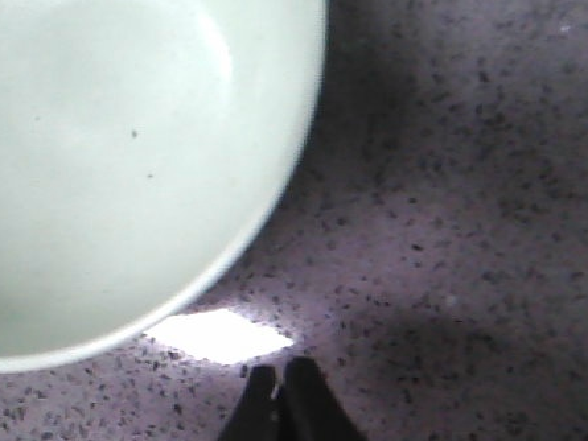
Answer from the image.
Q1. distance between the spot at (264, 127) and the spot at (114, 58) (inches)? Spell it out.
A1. Two inches.

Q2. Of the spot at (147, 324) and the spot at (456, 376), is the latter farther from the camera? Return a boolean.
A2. True

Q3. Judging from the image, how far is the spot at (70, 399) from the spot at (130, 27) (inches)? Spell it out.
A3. Four inches.

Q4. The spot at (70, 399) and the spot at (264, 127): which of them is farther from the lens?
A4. The spot at (70, 399).

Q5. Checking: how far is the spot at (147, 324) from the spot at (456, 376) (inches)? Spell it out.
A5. Three inches.

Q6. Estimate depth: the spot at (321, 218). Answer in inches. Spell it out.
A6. Seven inches.

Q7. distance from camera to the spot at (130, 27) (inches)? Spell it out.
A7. Seven inches.

